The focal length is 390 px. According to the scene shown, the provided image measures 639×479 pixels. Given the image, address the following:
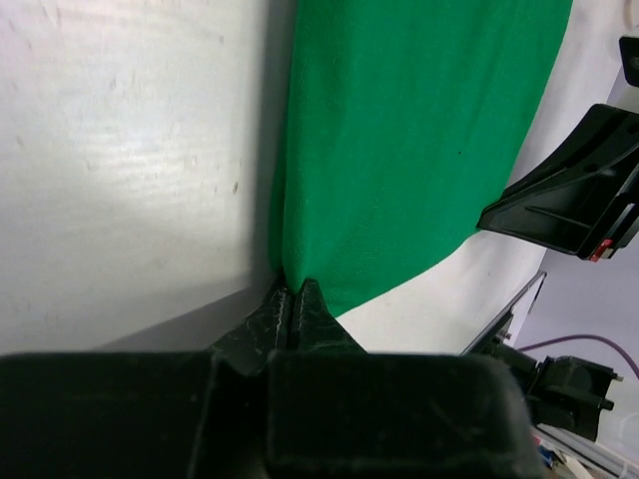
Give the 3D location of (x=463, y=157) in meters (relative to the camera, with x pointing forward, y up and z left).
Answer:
(0.216, 0.048, -0.084)

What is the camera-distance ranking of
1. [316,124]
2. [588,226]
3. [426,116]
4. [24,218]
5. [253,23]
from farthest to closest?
[588,226]
[426,116]
[316,124]
[253,23]
[24,218]

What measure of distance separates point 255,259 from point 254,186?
0.027 m

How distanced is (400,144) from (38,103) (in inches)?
5.04

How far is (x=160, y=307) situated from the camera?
114 millimetres

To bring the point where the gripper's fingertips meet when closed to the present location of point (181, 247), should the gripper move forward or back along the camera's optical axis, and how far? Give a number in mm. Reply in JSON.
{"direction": "back", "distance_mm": 37}

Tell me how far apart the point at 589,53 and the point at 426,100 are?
33.0cm

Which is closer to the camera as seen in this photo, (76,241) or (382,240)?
(76,241)

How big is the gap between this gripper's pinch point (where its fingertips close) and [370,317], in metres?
0.093

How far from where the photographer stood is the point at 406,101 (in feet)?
0.508

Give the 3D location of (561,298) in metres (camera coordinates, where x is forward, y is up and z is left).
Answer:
(0.736, -0.105, -0.473)

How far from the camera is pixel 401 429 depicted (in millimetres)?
30

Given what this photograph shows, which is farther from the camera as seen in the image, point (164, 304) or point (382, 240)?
point (382, 240)

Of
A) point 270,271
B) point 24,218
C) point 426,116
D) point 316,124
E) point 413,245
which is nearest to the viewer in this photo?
point 24,218

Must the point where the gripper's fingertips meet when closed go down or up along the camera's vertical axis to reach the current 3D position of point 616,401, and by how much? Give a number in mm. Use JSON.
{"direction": "down", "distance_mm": 159}

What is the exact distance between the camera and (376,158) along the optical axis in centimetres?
15.5

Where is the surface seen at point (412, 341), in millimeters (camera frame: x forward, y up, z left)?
(305, -77, -79)

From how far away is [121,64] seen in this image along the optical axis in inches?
3.25

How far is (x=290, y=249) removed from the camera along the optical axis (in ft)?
0.445

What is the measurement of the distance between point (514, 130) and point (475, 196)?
0.049 meters

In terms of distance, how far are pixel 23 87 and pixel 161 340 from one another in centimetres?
7.6

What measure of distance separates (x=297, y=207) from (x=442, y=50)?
9.4 centimetres

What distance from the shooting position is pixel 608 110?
0.273 meters

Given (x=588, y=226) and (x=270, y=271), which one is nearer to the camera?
(x=270, y=271)

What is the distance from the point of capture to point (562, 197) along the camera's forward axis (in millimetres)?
280

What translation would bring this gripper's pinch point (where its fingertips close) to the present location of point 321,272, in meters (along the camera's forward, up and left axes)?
(0.006, 0.005, -0.009)

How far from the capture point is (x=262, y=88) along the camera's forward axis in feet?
0.366
